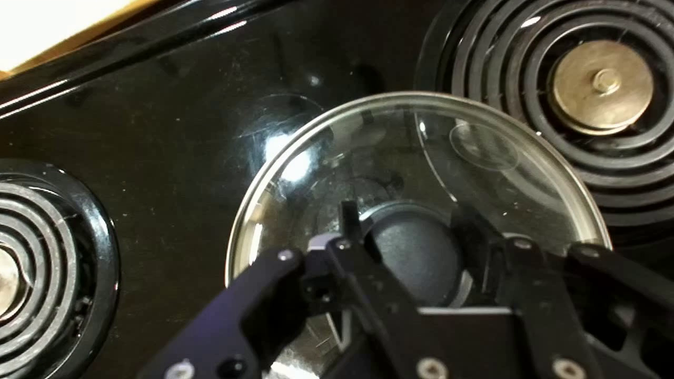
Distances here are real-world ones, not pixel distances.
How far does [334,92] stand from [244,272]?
0.20m

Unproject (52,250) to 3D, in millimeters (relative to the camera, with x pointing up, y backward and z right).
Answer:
(-43, -274, -203)

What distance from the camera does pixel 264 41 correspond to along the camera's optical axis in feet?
0.96

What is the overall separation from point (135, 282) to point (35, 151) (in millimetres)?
133

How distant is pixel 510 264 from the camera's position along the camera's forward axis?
10.8cm

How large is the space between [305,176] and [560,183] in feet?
0.43

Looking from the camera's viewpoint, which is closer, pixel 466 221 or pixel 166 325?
pixel 466 221

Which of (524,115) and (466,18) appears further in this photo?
(466,18)

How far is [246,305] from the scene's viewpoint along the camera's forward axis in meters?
0.10

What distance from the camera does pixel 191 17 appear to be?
29.5 centimetres

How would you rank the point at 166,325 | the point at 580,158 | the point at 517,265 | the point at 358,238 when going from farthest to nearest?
the point at 166,325, the point at 580,158, the point at 358,238, the point at 517,265

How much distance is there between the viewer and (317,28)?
289 millimetres

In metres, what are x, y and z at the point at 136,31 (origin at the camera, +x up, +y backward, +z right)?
(0.122, -0.297, -0.156)

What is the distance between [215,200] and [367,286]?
0.679 ft

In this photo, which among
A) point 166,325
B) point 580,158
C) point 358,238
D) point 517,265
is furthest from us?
point 166,325

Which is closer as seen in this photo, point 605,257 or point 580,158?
point 605,257

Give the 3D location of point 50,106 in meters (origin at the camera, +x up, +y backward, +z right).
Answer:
(0.066, -0.302, -0.225)

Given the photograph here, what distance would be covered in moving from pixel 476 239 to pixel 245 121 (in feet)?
0.65

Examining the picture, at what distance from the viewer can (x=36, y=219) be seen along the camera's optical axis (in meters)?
0.28

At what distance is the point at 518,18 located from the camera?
0.26 m

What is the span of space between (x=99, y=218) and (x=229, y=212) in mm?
97

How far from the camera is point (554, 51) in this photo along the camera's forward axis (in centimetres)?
26.2

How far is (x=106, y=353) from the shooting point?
0.27 m
